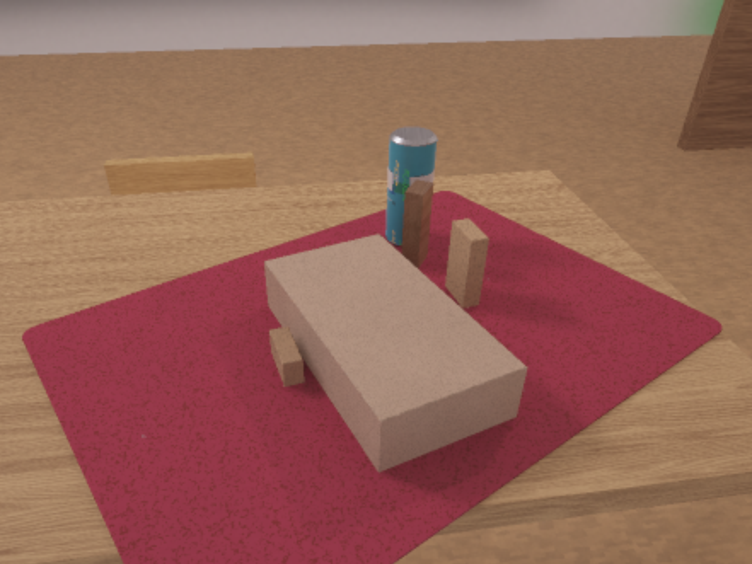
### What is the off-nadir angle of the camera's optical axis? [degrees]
57

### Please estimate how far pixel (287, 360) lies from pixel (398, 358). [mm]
101

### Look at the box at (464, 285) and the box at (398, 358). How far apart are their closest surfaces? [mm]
50

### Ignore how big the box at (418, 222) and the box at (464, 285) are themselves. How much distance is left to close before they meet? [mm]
43

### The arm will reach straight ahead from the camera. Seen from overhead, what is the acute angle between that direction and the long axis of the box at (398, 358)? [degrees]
29

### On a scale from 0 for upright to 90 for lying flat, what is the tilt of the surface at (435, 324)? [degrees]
90

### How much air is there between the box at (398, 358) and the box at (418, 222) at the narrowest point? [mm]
36

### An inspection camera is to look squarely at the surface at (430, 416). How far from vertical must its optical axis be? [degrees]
90

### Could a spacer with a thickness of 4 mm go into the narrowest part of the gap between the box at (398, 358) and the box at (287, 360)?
yes

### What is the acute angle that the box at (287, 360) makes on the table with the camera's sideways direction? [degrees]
69

